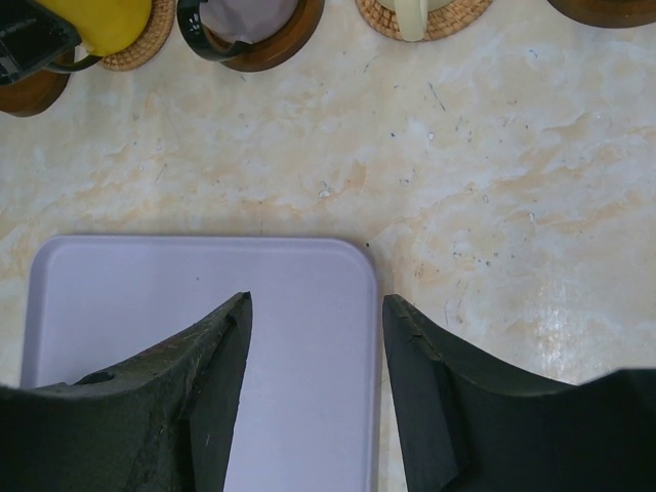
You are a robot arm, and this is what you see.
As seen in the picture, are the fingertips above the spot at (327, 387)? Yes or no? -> Yes.
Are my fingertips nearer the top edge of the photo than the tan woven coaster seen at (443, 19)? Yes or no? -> No.
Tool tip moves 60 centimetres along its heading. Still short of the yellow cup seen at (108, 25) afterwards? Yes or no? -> no
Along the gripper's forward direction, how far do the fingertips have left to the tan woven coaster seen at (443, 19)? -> It's 21.6 centimetres.
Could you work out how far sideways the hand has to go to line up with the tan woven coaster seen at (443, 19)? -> It comes to 8.4 centimetres to the right.
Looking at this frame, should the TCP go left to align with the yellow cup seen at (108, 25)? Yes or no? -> yes
